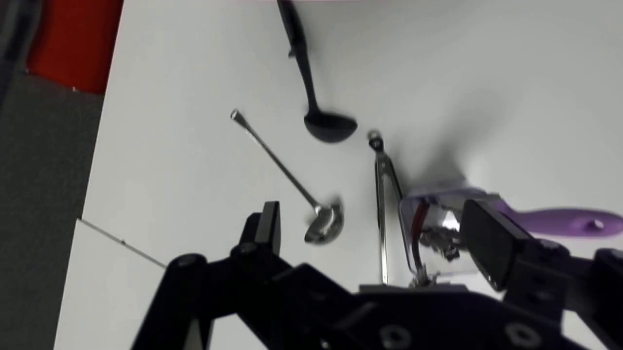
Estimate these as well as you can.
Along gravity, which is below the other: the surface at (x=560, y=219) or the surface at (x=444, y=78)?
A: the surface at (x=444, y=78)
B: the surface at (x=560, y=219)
A
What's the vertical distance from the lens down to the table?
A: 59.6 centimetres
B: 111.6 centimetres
A
